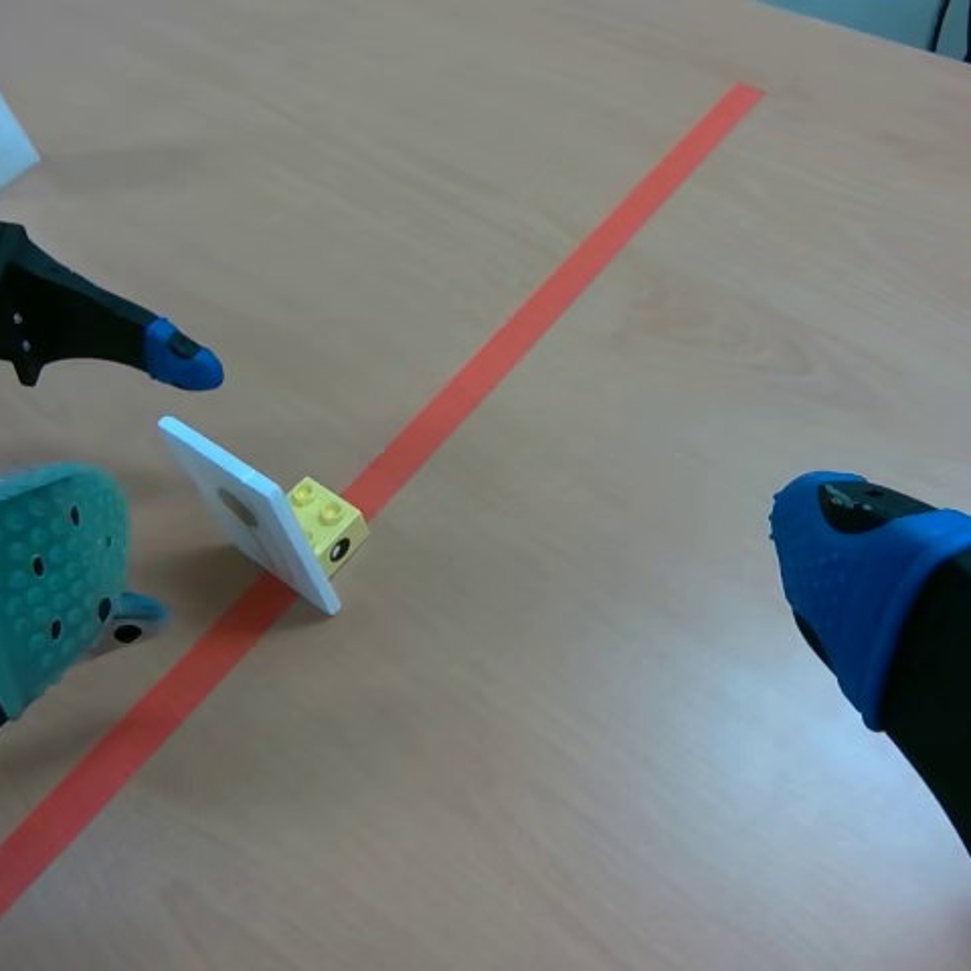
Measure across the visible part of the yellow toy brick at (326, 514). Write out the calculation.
True size ~ 3.7 cm
Edges: (307, 479), (349, 554)
Size in pixels = sqrt((349 - 307)**2 + (554 - 479)**2) = 86 px
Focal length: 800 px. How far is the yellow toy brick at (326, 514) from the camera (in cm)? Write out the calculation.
Distance from the camera = focal length * true size / size in pixels = 800 * 3.7 / 86 = 34.4 cm
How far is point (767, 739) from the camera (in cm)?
29.4
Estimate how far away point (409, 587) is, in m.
0.330
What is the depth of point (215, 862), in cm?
27.7
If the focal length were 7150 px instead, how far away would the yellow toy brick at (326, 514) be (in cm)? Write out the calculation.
Distance from the camera = focal length * true size / size in pixels = 7150 * 3.7 / 86 = 307.6 cm
